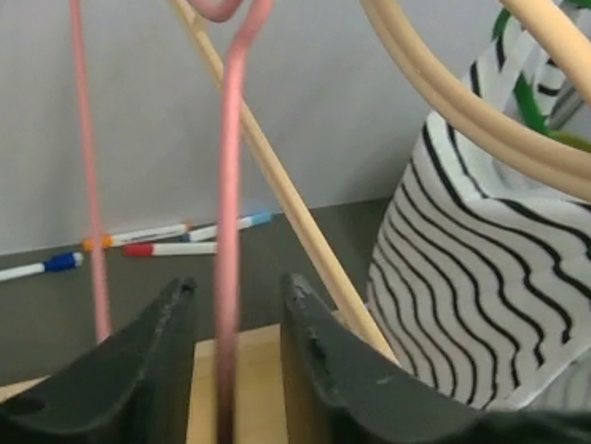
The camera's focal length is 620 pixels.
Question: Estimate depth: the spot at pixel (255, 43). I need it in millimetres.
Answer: About 537 millimetres.

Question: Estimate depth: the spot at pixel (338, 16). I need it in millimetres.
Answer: About 560 millimetres.

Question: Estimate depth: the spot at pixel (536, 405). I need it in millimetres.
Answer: About 317 millimetres.

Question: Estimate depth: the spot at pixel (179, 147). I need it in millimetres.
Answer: About 595 millimetres.

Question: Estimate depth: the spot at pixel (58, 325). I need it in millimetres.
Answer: About 570 millimetres.

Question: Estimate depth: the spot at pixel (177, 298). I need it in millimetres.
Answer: About 124 millimetres.

